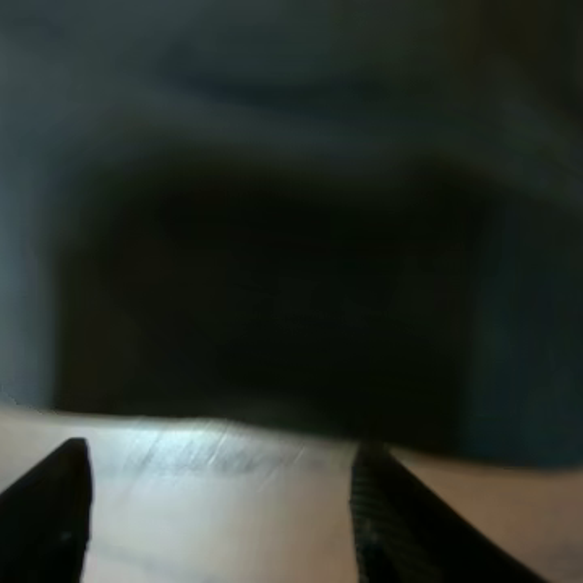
For the fingers to point right at the shorts at 259,243, the wrist-cam view says move up.
